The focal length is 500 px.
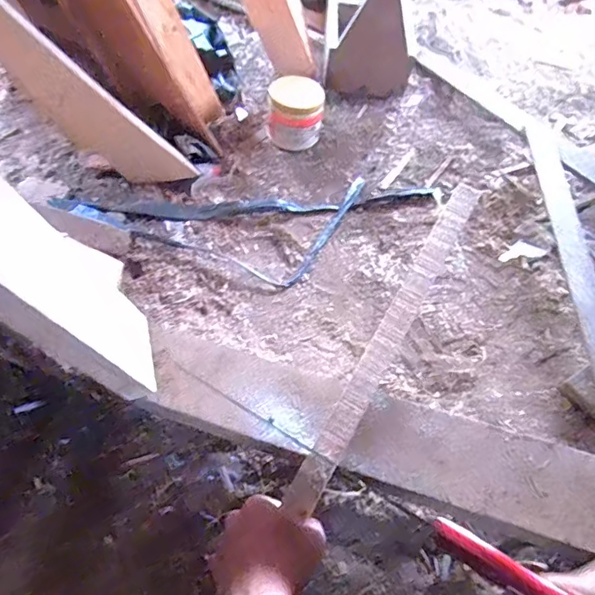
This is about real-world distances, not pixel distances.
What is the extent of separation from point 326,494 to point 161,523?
184 mm

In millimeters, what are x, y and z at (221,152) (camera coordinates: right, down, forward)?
(-135, -259, 893)

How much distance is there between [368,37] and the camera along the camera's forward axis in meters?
0.956

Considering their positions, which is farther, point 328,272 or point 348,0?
point 348,0

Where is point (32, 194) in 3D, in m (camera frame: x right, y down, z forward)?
(-0.438, -0.170, 0.826)

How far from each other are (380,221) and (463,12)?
2.453 feet

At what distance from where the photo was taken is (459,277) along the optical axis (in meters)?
0.795

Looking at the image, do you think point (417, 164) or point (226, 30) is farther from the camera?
point (226, 30)

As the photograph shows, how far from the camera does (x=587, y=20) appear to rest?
47.51 inches

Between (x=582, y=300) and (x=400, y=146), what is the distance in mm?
444

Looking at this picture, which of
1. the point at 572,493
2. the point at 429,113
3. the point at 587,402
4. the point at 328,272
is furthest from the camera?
the point at 429,113

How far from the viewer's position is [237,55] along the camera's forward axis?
3.609ft

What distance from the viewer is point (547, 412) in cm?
64.9

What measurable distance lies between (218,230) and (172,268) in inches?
4.20

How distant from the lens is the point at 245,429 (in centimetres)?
51.7

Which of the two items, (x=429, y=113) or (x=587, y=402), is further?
(x=429, y=113)

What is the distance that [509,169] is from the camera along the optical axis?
3.038ft

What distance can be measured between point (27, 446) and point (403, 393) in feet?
1.547

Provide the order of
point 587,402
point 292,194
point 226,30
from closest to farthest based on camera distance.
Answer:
point 587,402
point 292,194
point 226,30

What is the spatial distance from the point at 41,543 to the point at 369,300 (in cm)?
51.7

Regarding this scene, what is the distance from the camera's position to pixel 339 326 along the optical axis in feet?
2.422

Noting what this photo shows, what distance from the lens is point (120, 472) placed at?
1.896ft

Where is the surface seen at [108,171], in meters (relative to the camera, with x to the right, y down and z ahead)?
(-0.329, -0.219, 0.872)
